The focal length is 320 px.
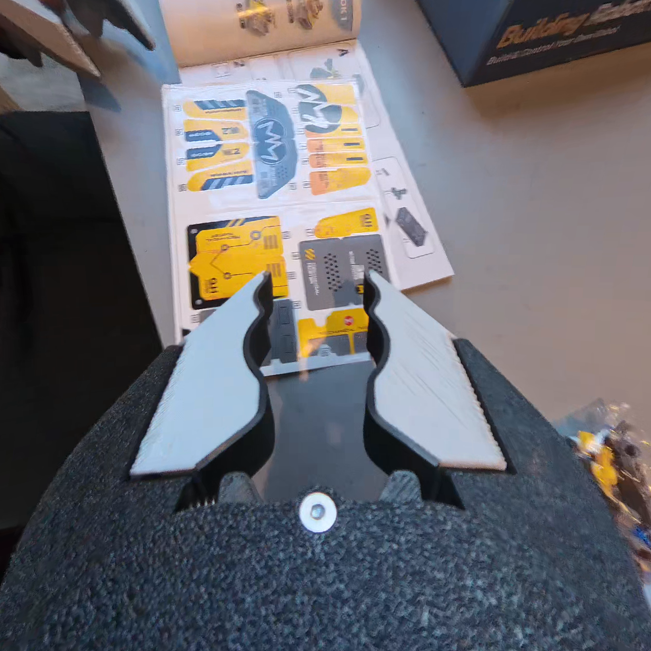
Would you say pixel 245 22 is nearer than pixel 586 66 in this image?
Yes

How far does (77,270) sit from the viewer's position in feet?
0.89

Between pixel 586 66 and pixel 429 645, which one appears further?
pixel 586 66

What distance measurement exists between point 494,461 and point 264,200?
0.18m

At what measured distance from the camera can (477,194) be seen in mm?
210

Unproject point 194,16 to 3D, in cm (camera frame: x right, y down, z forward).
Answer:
(-8.2, -19.2, 18.6)

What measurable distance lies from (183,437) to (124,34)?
28.9 cm

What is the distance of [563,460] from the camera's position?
66 mm

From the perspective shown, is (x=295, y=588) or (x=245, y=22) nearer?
(x=295, y=588)

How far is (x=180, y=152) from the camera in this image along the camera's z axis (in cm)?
19.2

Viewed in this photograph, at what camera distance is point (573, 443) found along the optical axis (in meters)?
0.17

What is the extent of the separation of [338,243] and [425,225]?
0.06 metres

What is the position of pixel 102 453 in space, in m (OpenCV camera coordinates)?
(-0.045, 0.025, 0.065)

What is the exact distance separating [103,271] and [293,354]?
21.4 cm

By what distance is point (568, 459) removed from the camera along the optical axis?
0.07 meters

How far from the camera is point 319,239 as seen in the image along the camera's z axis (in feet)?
0.62

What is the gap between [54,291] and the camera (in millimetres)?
262

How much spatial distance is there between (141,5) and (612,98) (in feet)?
1.16

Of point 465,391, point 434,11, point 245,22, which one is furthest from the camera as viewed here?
point 434,11

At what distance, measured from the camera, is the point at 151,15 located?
0.21 m

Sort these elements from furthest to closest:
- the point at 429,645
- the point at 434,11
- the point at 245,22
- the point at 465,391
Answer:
the point at 434,11 → the point at 245,22 → the point at 465,391 → the point at 429,645

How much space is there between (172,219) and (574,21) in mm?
286

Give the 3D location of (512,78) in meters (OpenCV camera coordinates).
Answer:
(0.139, -0.186, 0.232)
